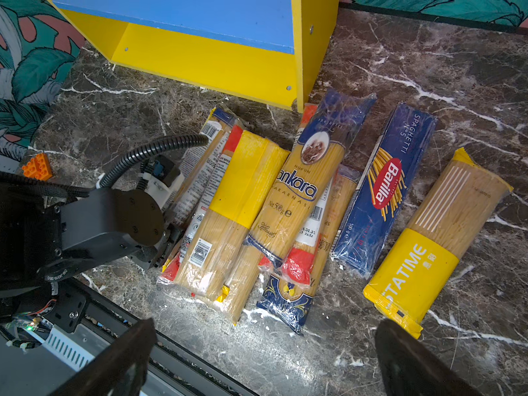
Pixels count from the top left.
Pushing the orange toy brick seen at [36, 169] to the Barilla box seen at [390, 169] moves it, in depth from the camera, closer
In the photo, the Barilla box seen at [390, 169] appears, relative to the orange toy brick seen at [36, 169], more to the right.
